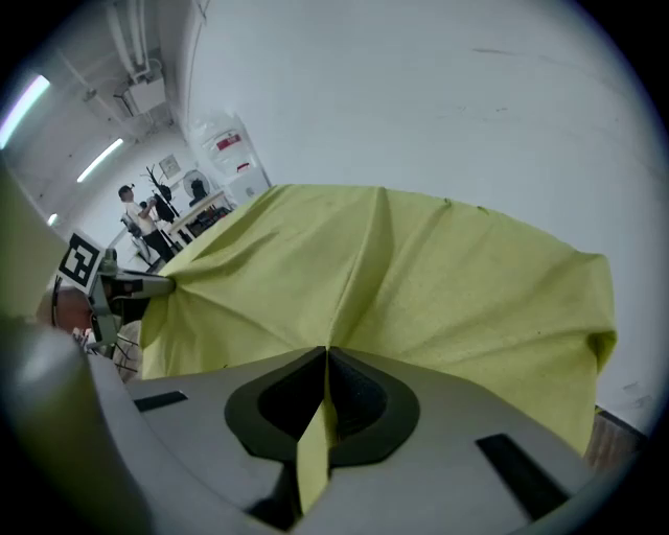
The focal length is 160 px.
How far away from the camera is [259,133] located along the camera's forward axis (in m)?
0.703

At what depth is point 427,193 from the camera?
0.405 m

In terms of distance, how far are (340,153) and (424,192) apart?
0.334m

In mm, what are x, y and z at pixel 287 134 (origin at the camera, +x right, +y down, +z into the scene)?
(-216, -628, 593)

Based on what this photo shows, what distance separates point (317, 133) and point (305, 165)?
0.193 m

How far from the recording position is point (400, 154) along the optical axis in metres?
0.376

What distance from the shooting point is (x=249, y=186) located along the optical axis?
96.3 centimetres

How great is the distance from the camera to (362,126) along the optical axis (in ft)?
1.261

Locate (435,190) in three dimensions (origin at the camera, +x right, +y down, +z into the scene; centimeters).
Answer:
(28.9, -22.2, 38.0)

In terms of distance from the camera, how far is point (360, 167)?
0.503 metres

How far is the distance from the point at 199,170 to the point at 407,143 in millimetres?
4532

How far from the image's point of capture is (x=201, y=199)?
238.9 centimetres

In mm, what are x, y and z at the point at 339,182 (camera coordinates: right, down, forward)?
(21, -364, 619)

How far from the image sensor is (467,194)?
1.051 feet

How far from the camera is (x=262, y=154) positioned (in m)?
0.838

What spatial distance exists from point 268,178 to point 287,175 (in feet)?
0.996
